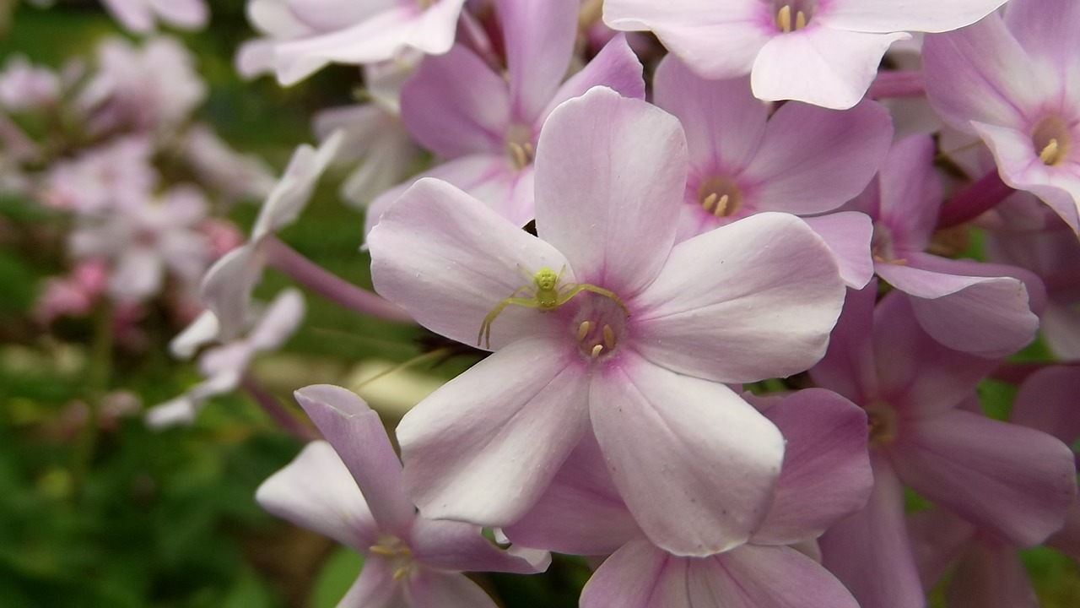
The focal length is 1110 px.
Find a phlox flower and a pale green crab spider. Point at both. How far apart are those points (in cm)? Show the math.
Phlox flower: at (605, 331), depth ≈ 6.1 cm
Pale green crab spider: at (542, 297), depth ≈ 5.9 cm
Difference in the image plane ≈ 0.4 cm
Depth difference = 6.1 - 5.9 = 0.2 cm
Total distance = √(difference in the image plane² + depth difference²) = √(0.4² + 0.2²) = 0.4 cm
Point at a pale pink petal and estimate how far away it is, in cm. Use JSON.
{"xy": [742, 302], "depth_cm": 5.8}
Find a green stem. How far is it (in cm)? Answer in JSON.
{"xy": [93, 396], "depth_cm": 16.0}
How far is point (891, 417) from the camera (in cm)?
7.0
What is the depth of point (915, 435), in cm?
6.9
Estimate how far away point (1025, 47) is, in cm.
6.7
